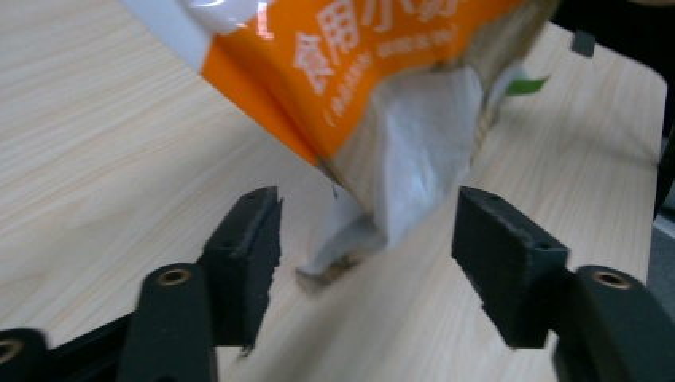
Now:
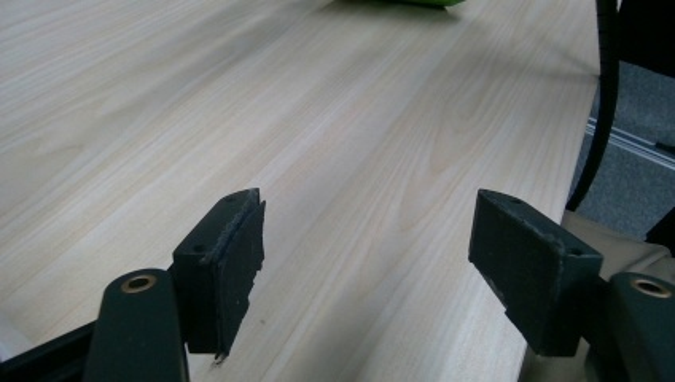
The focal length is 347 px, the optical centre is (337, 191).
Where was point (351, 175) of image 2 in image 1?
[383, 340]
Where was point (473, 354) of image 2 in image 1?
out of view
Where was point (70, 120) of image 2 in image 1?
[34, 230]
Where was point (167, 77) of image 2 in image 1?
[165, 171]
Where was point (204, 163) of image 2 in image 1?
hidden
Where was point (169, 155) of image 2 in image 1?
hidden
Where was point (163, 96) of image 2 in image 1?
[156, 200]
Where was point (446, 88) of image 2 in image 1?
hidden
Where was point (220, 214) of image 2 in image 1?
on the gripper
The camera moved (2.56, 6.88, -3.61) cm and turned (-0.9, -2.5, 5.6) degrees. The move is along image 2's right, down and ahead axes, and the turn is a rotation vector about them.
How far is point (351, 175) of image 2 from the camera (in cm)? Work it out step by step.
Match in image 1: (383, 340)
Lens distortion: small
With the camera's turn undone = (383, 340) rotated by (0.9, 2.5, -5.6) degrees = (412, 329)
Parallax in y = 329 - 175 = 154 px
Pixels from centre = 329 - 191 = 138 px
Depth = (focal length * move down - pixels from centre * move ahead) / parallax = (347 * 6.88 - 138 * (-3.61)) / 154 = (2387.36 - (-498.18)) / 154 = 2885.54 / 154 = 18.7 cm
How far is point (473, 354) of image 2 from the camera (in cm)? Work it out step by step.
Match in image 1: out of view, so can't triangulate
Depth by eye: about 14.0 cm
